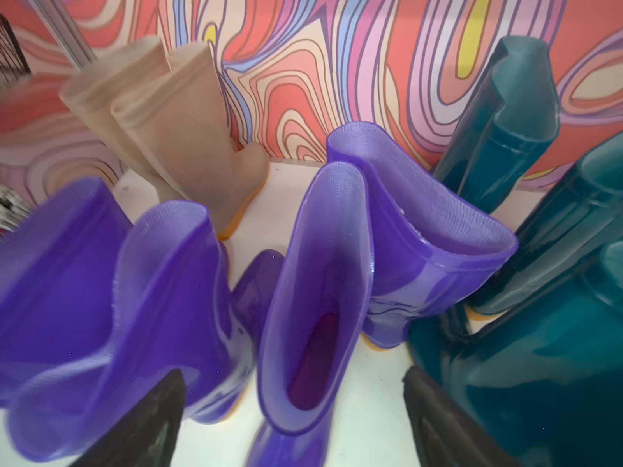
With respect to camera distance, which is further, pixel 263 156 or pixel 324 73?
pixel 263 156

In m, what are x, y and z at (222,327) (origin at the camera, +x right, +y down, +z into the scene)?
(-0.086, 0.083, 0.244)

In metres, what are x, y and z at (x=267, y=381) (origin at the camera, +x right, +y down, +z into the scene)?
(-0.023, 0.072, 0.135)

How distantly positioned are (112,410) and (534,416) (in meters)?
0.278

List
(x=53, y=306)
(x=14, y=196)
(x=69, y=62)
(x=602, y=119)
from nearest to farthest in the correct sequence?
(x=53, y=306), (x=14, y=196), (x=602, y=119), (x=69, y=62)

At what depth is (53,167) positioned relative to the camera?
1.710ft

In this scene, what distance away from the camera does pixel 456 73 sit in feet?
1.475

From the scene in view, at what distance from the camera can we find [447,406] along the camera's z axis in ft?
0.265

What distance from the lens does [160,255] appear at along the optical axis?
0.185 meters

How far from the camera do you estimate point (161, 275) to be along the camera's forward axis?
16.6 centimetres

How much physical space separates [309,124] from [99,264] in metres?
0.468

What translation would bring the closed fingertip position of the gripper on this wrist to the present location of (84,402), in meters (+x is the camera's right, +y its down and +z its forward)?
(-0.115, 0.033, 0.036)

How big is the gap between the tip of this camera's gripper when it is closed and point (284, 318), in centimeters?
7.0

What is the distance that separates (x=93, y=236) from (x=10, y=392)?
0.369 ft

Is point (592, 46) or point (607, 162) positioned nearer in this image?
point (607, 162)

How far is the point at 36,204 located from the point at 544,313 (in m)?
0.793

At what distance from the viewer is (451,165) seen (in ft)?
1.036

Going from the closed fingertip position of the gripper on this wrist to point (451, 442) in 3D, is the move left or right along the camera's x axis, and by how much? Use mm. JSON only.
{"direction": "right", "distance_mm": 44}

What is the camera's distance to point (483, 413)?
0.791ft

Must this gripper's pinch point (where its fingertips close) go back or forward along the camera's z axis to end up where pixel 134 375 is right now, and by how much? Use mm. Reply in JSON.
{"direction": "forward", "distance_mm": 54}

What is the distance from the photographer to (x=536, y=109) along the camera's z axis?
0.230 metres

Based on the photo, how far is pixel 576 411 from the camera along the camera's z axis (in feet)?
0.565

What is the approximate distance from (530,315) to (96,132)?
49.8cm

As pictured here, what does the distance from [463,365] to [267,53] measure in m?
0.539

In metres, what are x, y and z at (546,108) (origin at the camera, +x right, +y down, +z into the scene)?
(0.194, -0.097, 0.228)

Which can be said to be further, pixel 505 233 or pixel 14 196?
pixel 14 196

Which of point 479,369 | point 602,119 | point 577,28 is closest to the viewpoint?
point 479,369
